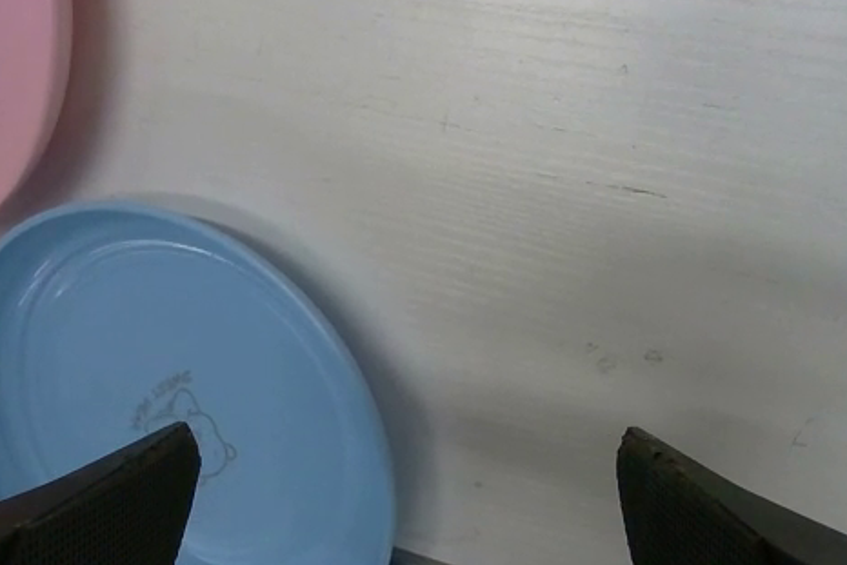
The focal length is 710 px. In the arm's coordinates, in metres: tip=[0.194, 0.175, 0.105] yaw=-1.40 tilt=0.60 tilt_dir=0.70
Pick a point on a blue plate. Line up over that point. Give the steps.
Blue plate: pixel (117, 322)
Spot straight below the gripper: (512, 315)
Error right in the picture ≈ -0.157 m
Error up in the picture ≈ -0.019 m
Picture right, in the arm's axes = (cos(yaw), sin(yaw)) = (cos(-1.40), sin(-1.40)) = (0.170, -0.985)
Picture up, in the arm's axes = (-sin(yaw), cos(yaw)) = (0.985, 0.170)
Move = error right × picture right + error up × picture up = -0.157 × (0.170, -0.985) + (-0.019) × (0.985, 0.170) = (-0.045, 0.151) m
Target = tip + move = (0.194, 0.175) + (-0.045, 0.151) = (0.149, 0.326) m
Length of the move = √((-0.045)² + 0.151²) = 0.158 m
Lined up before the move (within 0.02 m)? 0.158 ≥ 0.02, so no
